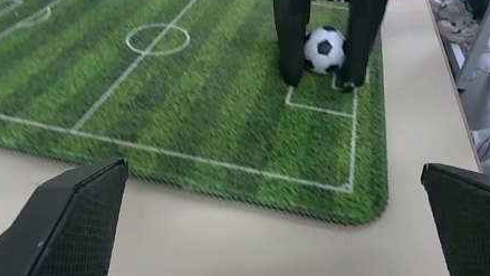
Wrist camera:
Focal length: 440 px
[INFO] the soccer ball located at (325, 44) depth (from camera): 21 centimetres
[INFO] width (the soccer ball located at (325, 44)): 2 centimetres
